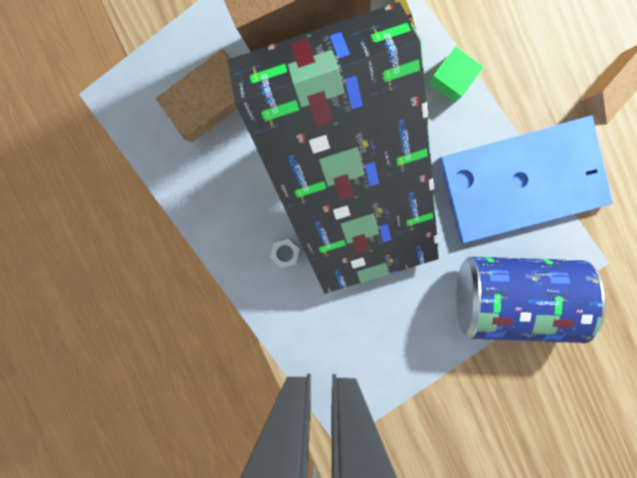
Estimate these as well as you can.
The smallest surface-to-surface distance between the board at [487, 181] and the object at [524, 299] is 1.5 cm.
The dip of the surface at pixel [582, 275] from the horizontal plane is 47 deg.
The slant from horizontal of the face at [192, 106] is 0 deg.
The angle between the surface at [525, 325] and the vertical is 64 deg.
